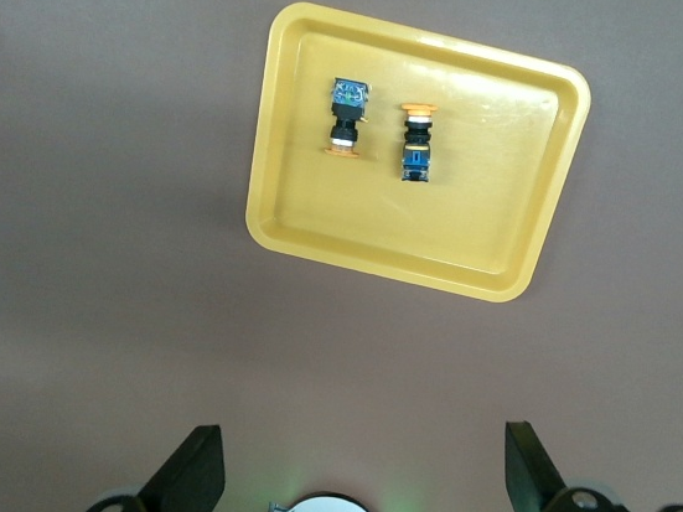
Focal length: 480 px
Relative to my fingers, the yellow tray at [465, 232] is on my right.
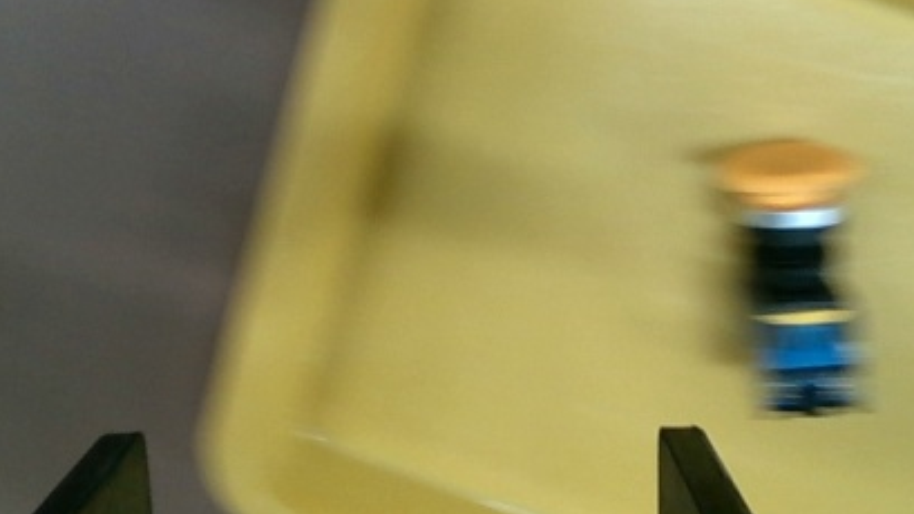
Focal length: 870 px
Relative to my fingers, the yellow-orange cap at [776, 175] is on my right.
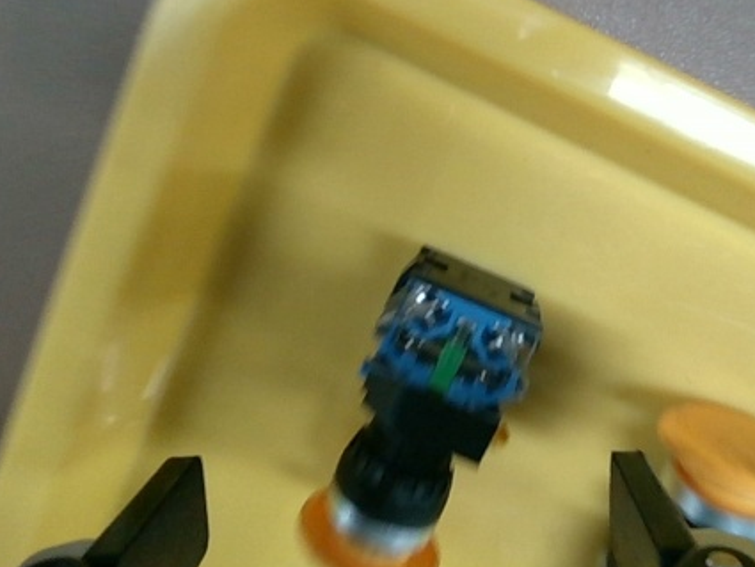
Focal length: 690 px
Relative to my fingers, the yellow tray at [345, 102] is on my left.
